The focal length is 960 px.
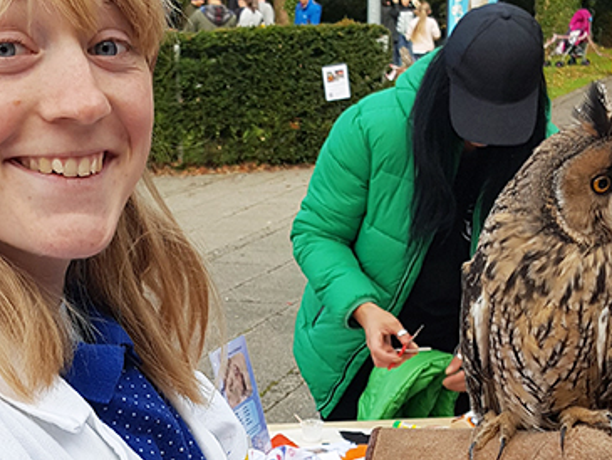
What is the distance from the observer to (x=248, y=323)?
6.93 meters

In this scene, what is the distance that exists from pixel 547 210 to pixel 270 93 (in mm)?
10792

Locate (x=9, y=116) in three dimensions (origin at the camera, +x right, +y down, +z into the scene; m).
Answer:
(-0.37, -0.14, 1.17)

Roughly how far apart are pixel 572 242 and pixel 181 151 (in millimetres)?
10890

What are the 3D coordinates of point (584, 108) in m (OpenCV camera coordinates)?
(0.50, -0.22, 1.76)

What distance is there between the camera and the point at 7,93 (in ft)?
3.82

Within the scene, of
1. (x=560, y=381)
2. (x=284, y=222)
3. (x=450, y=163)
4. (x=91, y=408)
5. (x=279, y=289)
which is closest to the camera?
(x=91, y=408)

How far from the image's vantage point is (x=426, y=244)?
312 centimetres

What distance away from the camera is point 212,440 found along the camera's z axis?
1512 millimetres

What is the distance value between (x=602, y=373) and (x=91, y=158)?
1.03 meters

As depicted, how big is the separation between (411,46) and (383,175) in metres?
15.8

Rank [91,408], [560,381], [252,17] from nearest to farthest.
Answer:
[91,408]
[560,381]
[252,17]

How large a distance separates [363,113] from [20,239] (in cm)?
210

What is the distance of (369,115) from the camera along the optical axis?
10.4ft

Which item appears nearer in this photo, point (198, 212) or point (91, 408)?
point (91, 408)

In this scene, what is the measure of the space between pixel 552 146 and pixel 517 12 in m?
1.39

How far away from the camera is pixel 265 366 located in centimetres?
612

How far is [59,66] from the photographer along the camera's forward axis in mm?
1189

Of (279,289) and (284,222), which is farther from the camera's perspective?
(284,222)

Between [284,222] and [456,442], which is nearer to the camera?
[456,442]

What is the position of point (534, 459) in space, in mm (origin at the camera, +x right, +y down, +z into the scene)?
(382, 384, 1633)

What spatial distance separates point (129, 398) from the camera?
1.37 metres

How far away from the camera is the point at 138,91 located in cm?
130
